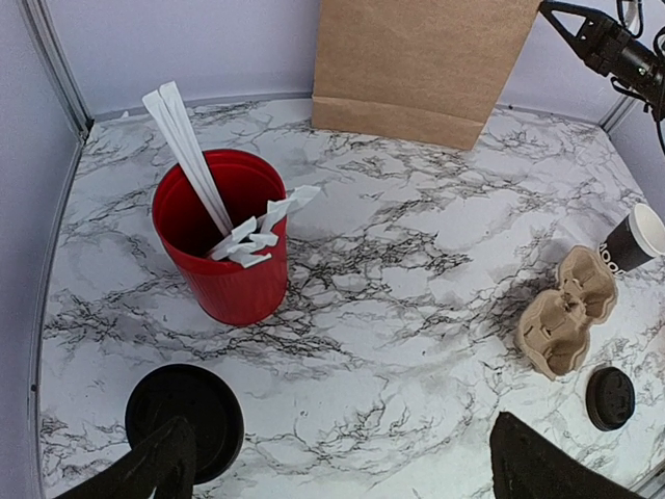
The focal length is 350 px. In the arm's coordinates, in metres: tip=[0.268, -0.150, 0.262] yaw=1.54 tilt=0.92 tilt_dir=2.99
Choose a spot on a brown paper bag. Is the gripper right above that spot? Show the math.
Brown paper bag: pixel (414, 70)
Where the gripper would land: (306, 429)
Offset right in the image ≈ 0.120 m
Offset up in the image ≈ 0.405 m
Image right, in the arm's axes = (cos(yaw), sin(yaw)) = (cos(1.54), sin(1.54)) = (0.031, 1.000)
Image up, in the arm's axes = (-sin(yaw), cos(yaw)) = (-1.000, 0.031)
Move = offset right × image right + offset up × image up = 0.120 × (0.031, 1.000) + 0.405 × (-1.000, 0.031) = (-0.401, 0.133) m
New position = tip + move = (0.268, -0.150) + (-0.401, 0.133) = (-0.133, -0.017) m
Length of the move = √((-0.401)² + 0.133²) = 0.422 m
Lined up (within 0.02 m)? 0.422 ≥ 0.02, so no
